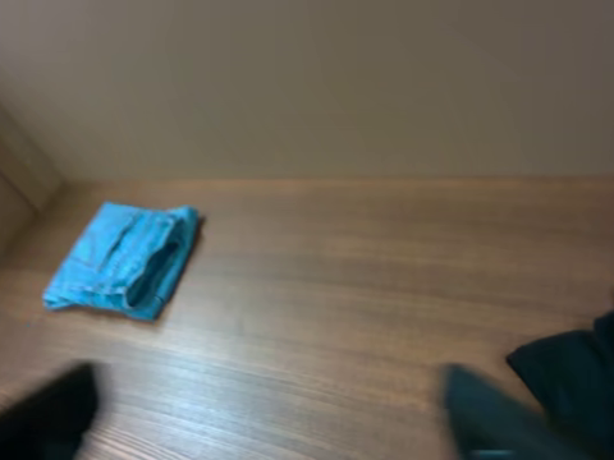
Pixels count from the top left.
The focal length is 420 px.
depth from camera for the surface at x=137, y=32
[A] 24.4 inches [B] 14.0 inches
A
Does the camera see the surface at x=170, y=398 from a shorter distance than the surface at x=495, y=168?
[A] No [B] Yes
B
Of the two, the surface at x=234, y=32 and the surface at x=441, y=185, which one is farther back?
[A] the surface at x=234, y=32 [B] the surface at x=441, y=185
B
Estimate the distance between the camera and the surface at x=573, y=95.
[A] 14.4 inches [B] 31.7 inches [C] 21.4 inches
C
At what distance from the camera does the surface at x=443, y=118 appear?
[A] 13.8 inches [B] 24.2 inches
B
